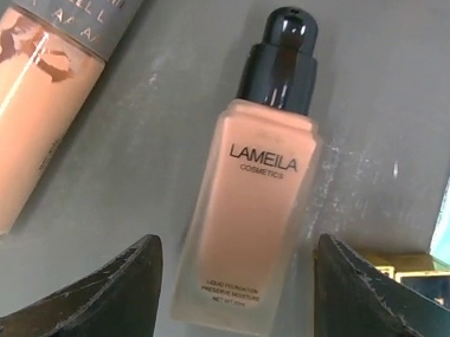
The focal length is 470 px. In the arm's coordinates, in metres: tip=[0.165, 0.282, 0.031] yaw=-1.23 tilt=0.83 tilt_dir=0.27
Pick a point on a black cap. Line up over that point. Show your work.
Black cap: pixel (278, 78)
Going straight down, the gripper lands at: (239, 245)
Offset right in the picture: about 0.011 m
Offset up in the picture: about 0.052 m
Picture right, in the arm's axes = (cos(yaw), sin(yaw)) = (cos(-1.23), sin(-1.23)) = (0.334, -0.942)
Picture up, in the arm's axes = (-sin(yaw), cos(yaw)) = (0.942, 0.334)
Move = offset right * picture right + offset up * picture up = 0.011 * (0.334, -0.942) + 0.052 * (0.942, 0.334) = (0.053, 0.007) m
Goal = tip + move = (0.165, 0.282) + (0.053, 0.007) = (0.218, 0.289) m
Length of the move = sqrt(0.053^2 + 0.007^2) = 0.053 m
Lined up before moving (within 0.02 m)? 0.053 >= 0.02, so no
